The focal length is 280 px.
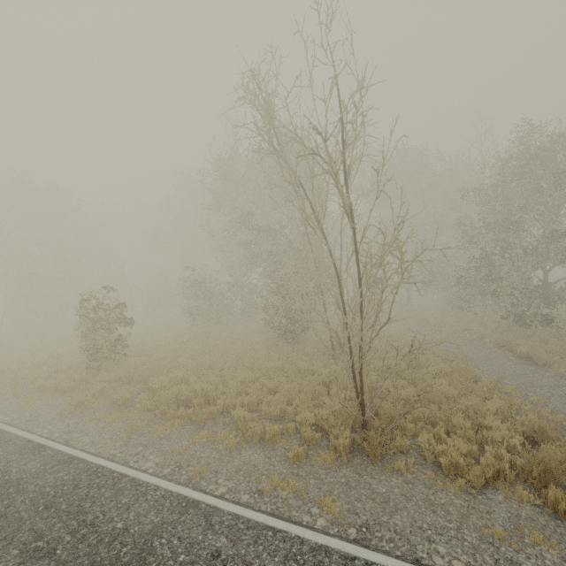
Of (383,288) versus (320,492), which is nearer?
(320,492)

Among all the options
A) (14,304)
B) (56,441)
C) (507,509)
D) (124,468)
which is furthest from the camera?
(14,304)

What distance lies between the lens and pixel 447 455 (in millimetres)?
5938

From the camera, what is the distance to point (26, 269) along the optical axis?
25.2 m

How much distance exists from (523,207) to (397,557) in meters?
19.3

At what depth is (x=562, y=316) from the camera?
68.2 feet

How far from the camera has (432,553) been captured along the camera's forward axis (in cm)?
416

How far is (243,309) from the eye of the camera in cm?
2284

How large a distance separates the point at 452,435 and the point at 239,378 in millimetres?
6359

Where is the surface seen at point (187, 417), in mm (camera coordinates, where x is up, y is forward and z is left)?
(-3935, 8258, 2800)

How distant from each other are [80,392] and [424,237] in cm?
2978

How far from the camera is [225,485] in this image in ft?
18.5

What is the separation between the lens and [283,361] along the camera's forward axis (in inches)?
496

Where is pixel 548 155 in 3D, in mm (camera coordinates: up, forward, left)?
(6110, 13531, -12707)

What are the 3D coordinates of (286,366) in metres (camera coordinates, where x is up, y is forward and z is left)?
(-3.57, 12.09, -0.17)

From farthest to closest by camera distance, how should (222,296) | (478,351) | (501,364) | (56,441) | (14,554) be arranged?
(222,296), (478,351), (501,364), (56,441), (14,554)

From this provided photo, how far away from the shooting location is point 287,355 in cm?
1367

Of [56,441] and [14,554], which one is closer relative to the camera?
[14,554]

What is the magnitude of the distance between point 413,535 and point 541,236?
1743 cm

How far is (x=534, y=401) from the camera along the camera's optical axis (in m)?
9.09

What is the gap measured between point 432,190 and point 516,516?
26.0m

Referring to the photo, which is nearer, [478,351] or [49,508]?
[49,508]
